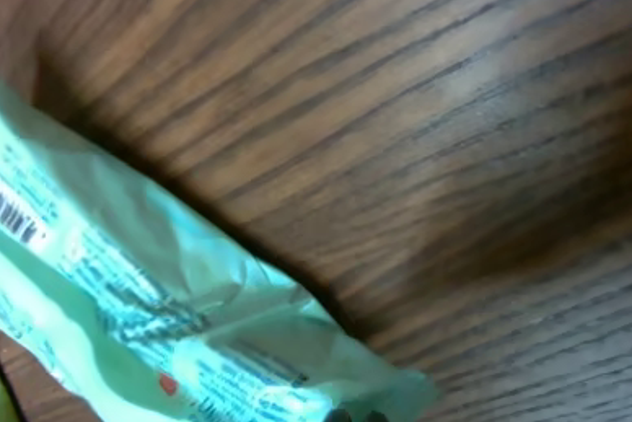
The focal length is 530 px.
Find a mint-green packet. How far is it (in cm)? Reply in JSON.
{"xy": [149, 315], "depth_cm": 10.6}
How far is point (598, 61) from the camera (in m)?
0.087
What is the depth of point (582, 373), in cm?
10.7
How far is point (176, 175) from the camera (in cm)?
12.9
